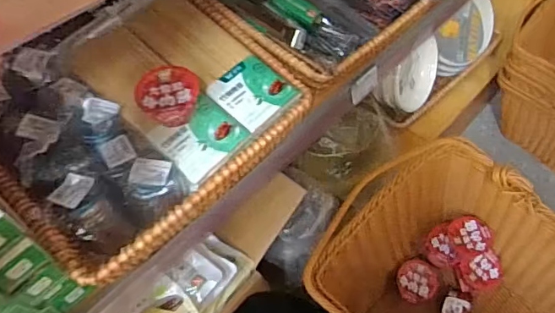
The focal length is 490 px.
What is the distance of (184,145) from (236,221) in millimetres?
298

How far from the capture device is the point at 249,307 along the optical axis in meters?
0.691

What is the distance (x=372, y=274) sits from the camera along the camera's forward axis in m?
0.819

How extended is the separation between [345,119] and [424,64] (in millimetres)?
333

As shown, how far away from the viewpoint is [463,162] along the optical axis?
2.535 feet

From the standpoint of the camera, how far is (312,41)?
74.8 cm

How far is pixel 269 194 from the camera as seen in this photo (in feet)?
2.878

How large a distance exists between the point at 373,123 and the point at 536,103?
0.480 m

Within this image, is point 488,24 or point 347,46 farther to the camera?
point 488,24

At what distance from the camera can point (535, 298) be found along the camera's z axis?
0.791m

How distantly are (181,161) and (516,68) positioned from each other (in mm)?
867

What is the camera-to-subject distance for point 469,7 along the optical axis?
48.08 inches

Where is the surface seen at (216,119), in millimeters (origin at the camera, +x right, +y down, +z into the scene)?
(-71, -46, 628)

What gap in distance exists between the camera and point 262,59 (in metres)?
0.687

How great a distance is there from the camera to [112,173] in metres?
0.606

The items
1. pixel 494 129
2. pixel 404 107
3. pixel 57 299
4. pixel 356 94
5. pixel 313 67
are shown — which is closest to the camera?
pixel 57 299

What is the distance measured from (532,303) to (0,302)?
29.67 inches

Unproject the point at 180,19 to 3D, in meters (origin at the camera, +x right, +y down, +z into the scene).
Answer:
(-0.133, -0.194, 0.722)

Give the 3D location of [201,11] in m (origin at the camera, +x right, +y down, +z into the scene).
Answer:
(-0.107, -0.213, 0.739)

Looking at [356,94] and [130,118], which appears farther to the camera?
[356,94]

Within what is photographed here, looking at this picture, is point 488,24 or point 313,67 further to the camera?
point 488,24

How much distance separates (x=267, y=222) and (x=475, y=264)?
359 millimetres

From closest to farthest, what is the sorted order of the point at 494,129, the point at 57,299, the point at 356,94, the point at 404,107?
the point at 57,299
the point at 356,94
the point at 404,107
the point at 494,129
